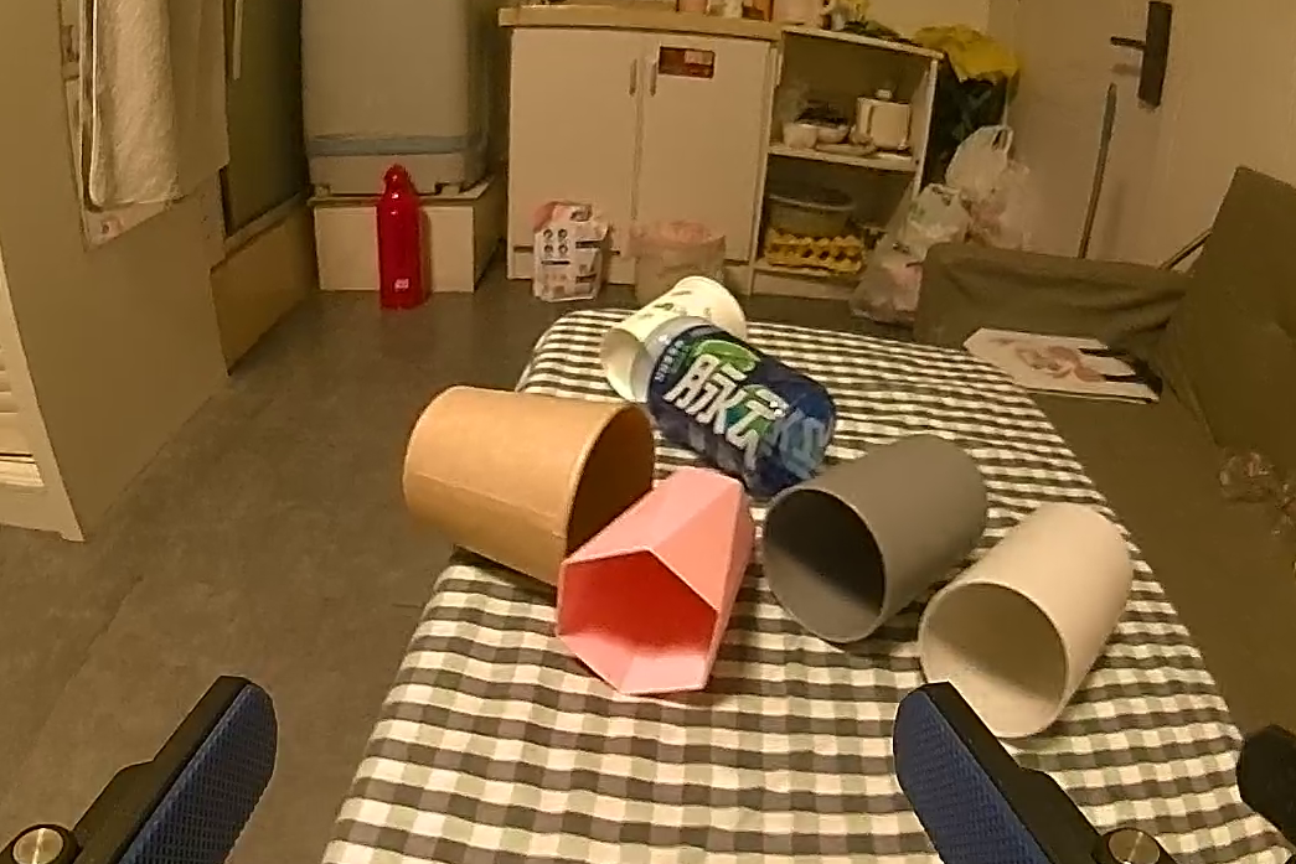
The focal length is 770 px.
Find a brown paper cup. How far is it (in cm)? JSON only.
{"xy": [517, 475], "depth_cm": 30.3}
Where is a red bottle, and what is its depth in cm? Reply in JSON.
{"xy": [399, 212], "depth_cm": 186.3}
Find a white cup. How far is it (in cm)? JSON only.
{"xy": [992, 648], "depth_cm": 29.3}
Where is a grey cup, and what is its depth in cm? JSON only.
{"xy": [889, 508], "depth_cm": 29.3}
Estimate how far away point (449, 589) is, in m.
0.338
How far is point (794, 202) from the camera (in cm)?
207.4
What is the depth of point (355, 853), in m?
0.222
